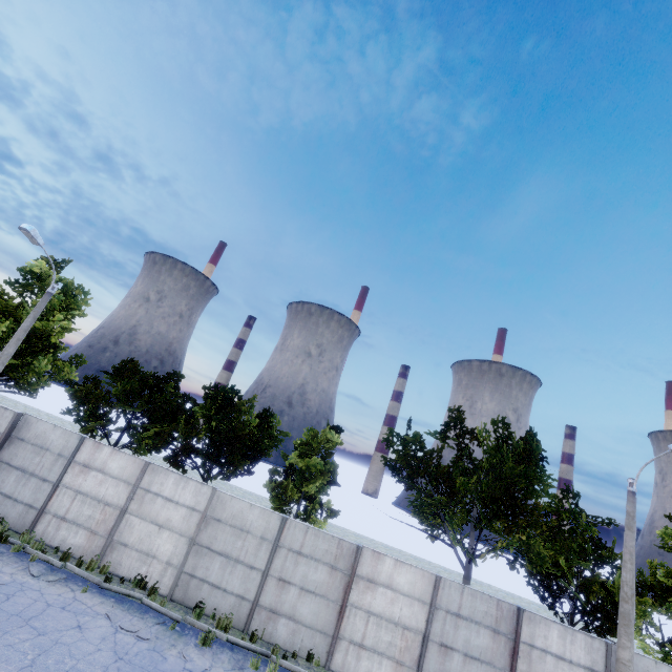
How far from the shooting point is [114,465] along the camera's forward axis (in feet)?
43.0

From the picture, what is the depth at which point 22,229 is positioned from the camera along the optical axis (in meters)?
12.6

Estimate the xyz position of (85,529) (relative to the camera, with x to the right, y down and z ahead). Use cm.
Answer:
(-922, 713, 1237)

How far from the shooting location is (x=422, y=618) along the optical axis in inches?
452

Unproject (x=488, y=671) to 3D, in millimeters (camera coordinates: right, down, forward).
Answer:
(5005, 10991, 11008)

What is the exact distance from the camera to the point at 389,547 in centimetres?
3372

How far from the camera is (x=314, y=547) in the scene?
12070 millimetres

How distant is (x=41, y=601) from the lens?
9.43 metres

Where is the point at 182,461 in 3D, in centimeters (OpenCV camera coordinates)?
(-836, 682, 1825)

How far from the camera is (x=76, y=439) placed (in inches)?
529

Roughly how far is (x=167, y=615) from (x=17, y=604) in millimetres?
3996

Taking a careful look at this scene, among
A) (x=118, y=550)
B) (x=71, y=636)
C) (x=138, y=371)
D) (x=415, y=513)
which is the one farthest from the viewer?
(x=138, y=371)

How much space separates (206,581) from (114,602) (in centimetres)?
271

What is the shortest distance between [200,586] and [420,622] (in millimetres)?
7707

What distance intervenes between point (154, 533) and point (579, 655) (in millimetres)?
15113

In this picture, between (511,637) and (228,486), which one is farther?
(228,486)

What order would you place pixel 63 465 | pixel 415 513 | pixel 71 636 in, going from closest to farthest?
pixel 71 636
pixel 63 465
pixel 415 513

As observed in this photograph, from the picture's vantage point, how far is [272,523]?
1233 centimetres

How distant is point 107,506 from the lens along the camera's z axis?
1262cm

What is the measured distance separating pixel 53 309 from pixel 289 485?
15.3 meters

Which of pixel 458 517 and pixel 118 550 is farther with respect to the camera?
pixel 458 517

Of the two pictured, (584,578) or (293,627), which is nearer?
(293,627)

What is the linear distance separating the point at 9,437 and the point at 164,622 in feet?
31.6
